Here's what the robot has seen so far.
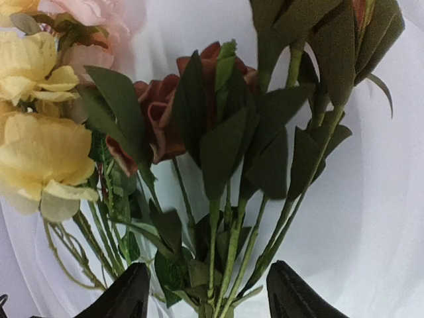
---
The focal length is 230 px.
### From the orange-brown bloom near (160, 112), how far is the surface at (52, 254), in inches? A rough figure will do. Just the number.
13

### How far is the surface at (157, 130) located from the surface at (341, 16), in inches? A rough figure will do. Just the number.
4

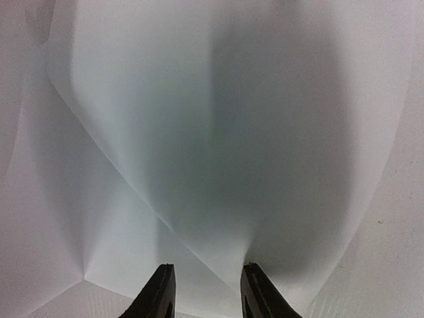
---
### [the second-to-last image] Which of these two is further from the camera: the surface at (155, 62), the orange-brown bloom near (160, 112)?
surface at (155, 62)

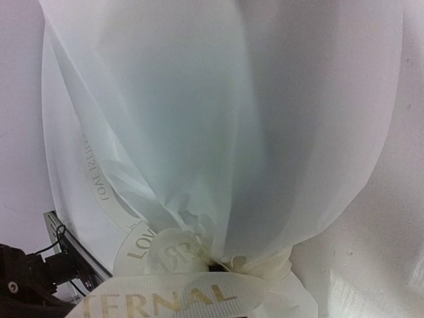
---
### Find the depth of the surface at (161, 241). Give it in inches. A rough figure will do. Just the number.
3

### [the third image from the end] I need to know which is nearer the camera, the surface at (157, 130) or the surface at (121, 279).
surface at (121, 279)

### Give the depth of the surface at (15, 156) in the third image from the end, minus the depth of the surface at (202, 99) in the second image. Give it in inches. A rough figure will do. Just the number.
-2

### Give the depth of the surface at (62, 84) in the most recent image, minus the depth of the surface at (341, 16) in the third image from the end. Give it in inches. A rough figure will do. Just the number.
10

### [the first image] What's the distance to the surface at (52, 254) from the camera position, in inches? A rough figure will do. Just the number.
11

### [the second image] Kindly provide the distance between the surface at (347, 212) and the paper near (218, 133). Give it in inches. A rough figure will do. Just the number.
3

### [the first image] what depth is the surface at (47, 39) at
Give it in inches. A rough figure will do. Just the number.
3

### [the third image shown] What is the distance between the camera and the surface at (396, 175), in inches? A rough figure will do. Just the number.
3

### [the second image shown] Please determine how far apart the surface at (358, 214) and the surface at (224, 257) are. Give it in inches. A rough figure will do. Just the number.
3

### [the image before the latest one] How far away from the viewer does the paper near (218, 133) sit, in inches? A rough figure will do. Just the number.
5

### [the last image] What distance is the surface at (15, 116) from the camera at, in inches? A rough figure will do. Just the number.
16

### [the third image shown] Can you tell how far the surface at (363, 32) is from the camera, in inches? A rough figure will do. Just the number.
3

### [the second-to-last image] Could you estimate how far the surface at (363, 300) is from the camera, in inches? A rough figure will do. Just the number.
4

